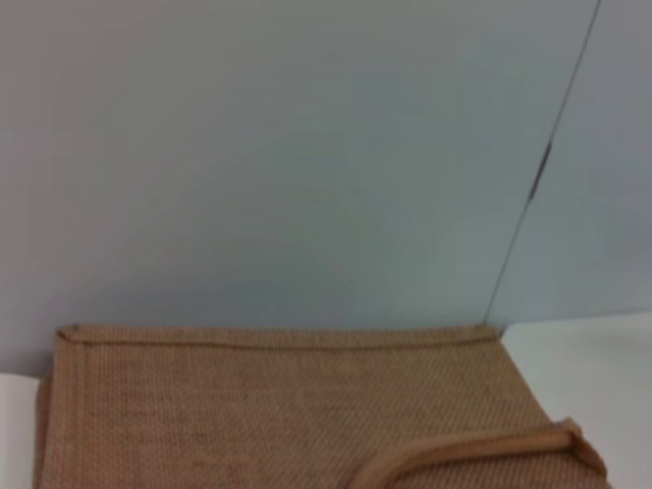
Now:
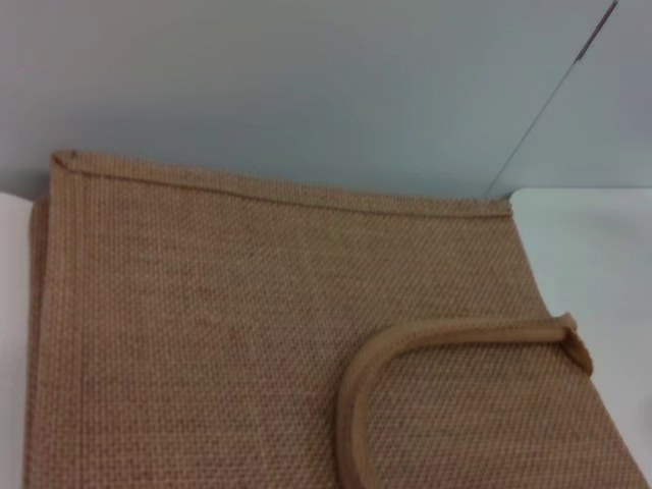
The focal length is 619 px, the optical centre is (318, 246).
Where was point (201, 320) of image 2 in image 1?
[198, 462]
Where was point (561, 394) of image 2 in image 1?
out of view
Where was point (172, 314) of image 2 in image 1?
[169, 459]
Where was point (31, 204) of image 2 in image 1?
[37, 381]
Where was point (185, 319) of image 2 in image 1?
[183, 462]
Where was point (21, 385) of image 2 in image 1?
out of view
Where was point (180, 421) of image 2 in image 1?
out of view
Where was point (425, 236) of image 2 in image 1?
[415, 365]
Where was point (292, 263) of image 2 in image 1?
[286, 401]
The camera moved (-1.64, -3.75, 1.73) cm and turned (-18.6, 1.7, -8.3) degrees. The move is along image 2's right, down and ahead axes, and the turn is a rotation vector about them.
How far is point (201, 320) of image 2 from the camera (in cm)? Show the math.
Match in image 1: (198, 462)
Lens distortion: small
With the camera's turn undone = (198, 462) rotated by (18.6, -1.7, 8.3) degrees = (171, 235)
Shift in y = 235 - 320 = -85 px
Pixels from centre = 235 - 246 = -11 px
Depth = (focal length · move down - pixels from centre · move ahead) / shift = (619 · (-3.75) - (-11) · 1.73) / (-85) = (-2321.25 - (-19.03)) / (-85) = -2302.22 / (-85) = 27.1 cm
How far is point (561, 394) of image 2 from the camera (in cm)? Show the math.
Match in image 1: out of view, so can't triangulate
Depth ≈ 30.3 cm
